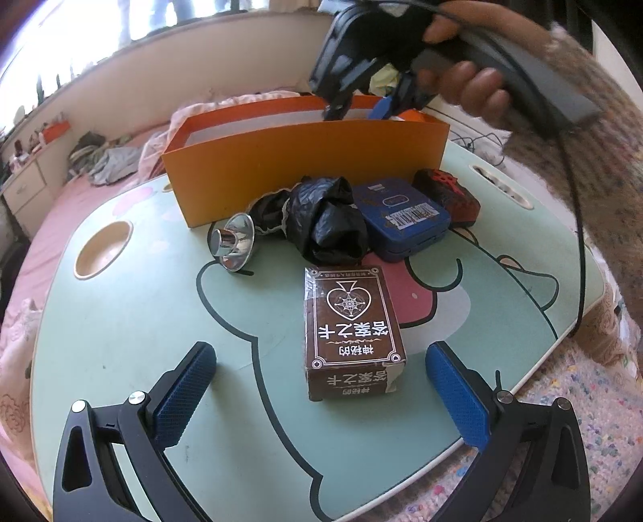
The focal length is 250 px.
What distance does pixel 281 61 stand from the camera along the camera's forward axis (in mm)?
976

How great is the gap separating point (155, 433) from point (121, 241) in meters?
0.20

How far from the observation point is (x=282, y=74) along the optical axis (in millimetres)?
1037

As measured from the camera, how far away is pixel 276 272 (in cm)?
15.0

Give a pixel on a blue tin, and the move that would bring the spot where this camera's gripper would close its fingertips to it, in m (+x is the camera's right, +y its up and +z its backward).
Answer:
(401, 212), offset (0.053, 0.075, -0.023)

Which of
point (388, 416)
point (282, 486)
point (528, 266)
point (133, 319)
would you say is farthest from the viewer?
point (528, 266)

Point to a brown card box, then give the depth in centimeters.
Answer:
[349,320], 9.8 centimeters

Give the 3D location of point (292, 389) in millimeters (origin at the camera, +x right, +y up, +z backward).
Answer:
(-13, -52, -104)

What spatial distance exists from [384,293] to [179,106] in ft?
4.86

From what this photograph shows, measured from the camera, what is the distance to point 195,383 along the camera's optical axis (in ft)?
0.28

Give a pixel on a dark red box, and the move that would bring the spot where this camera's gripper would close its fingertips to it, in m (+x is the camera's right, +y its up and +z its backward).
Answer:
[447,193], offset (0.097, 0.096, -0.036)

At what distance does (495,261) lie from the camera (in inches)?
6.20

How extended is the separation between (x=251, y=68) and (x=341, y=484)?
152.4 centimetres

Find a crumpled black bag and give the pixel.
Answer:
(330, 220)

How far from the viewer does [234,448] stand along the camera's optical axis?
8.4 centimetres

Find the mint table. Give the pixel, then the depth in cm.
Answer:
[119,320], 12.3 cm

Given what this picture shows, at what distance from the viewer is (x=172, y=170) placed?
0.14 metres

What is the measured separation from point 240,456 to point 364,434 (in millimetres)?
54

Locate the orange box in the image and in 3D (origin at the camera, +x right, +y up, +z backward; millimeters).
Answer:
(305, 160), at (-11, 81, -166)

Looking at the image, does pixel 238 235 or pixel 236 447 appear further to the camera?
pixel 238 235

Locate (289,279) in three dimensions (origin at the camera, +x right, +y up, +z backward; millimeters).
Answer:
(-18, -3, -146)

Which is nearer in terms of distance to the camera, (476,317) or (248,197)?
(476,317)

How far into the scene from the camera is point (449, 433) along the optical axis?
8.6 cm
